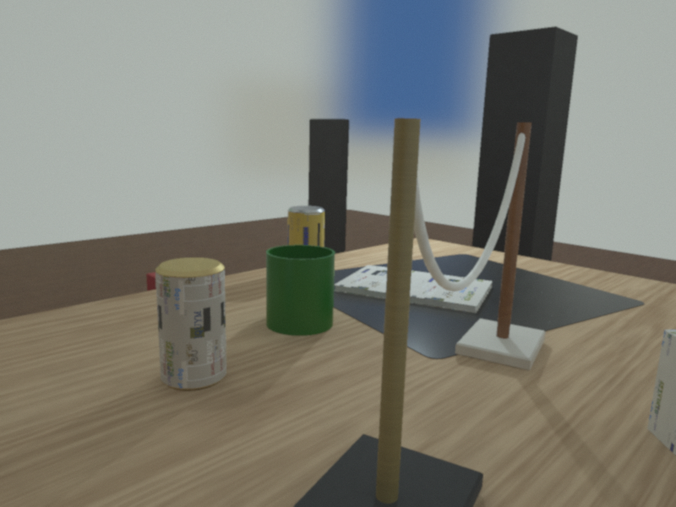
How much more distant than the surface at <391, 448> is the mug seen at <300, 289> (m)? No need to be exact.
0.32
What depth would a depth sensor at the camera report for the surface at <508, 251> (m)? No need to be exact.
0.62
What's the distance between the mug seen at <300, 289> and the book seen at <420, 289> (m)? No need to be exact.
0.26
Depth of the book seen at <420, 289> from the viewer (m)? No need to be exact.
0.85
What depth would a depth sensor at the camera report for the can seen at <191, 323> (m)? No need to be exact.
0.50
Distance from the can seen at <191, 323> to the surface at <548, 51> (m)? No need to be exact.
2.06
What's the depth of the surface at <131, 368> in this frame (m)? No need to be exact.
0.57
